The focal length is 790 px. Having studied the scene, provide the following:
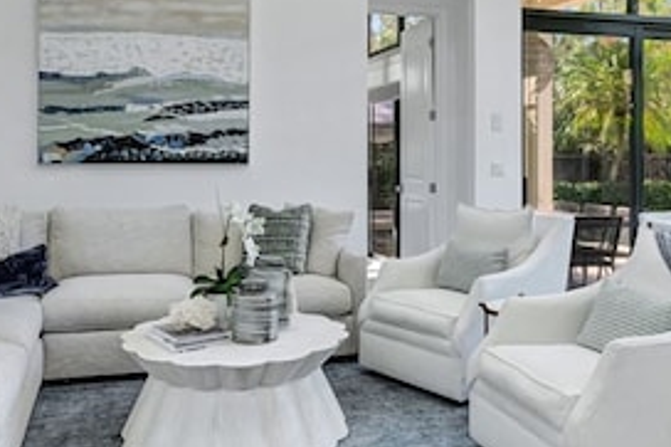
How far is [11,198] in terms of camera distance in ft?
16.0

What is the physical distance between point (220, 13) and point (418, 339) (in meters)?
2.49

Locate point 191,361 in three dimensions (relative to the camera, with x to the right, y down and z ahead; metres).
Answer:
(-0.53, 0.50, 3.02)

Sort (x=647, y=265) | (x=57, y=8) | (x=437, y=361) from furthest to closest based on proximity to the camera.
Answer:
(x=57, y=8)
(x=437, y=361)
(x=647, y=265)

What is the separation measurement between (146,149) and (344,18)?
160 centimetres

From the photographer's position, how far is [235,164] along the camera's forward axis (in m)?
5.21

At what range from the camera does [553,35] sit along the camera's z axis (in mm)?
6037

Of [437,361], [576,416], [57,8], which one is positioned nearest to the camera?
[576,416]

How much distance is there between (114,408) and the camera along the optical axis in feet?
12.7

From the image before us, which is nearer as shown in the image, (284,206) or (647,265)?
(647,265)

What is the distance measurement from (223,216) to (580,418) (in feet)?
9.21

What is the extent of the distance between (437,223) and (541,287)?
2.36 m

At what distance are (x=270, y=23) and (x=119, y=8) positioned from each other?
3.17 feet

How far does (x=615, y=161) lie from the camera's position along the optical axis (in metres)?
6.26

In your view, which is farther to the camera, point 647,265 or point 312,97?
point 312,97

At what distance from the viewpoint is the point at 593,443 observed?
258 centimetres

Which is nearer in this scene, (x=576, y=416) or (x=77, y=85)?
(x=576, y=416)

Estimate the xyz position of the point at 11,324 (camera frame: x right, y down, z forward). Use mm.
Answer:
(-1388, 421, 3488)

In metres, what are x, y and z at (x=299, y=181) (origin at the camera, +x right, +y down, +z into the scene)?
(-0.24, -0.30, 5.36)

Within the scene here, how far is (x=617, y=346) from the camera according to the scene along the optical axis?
2.56 m

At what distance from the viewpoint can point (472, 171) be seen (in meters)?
5.73

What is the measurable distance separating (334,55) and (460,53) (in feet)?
4.19

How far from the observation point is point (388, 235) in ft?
27.5
